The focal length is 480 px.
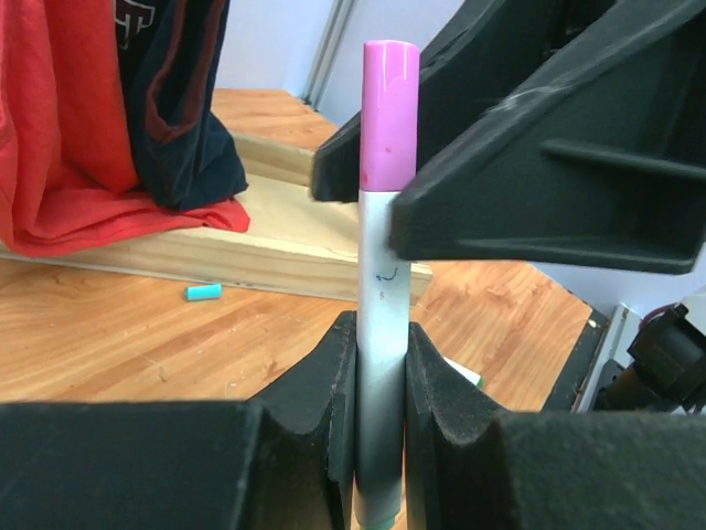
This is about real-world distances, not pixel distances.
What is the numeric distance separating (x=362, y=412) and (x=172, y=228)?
33.9 centimetres

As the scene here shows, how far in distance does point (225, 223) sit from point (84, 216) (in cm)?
13.0

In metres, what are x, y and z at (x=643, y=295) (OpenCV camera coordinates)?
(0.480, 0.050, 0.750)

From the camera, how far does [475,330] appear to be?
21.92 inches

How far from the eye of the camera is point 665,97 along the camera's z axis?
10.3cm

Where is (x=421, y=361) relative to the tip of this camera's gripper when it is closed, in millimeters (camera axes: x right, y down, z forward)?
(6, 1, -46)

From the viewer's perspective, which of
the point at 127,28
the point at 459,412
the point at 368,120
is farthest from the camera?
the point at 127,28

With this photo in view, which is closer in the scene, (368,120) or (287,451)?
(287,451)

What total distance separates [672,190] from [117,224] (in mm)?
381

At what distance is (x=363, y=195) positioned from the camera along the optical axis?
0.335 feet

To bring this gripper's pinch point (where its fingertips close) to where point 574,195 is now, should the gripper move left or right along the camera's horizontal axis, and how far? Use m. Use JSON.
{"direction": "right", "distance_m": 0.039}

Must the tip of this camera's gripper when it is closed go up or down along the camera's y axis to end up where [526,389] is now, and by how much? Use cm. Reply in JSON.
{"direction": "down", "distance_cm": 11.6}

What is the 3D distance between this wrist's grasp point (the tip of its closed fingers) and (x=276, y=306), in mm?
326

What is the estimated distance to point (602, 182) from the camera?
4.08 inches

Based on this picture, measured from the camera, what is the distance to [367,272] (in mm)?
104

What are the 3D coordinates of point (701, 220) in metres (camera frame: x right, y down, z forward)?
(0.082, -0.011, 0.106)

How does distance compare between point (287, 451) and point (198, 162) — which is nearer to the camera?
point (287, 451)

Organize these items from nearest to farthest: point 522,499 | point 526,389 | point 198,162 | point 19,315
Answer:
point 522,499, point 19,315, point 198,162, point 526,389

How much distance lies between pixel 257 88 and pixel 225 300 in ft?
1.938

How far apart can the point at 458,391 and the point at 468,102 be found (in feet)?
0.263

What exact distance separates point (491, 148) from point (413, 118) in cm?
2.0

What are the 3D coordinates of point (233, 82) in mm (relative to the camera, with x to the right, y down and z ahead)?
(-211, -324, 861)

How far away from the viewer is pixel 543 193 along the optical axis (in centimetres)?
9.6

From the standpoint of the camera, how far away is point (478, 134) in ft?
0.295

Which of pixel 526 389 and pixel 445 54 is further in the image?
pixel 526 389

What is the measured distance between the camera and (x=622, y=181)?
0.106 meters

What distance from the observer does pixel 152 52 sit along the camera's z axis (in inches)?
12.11
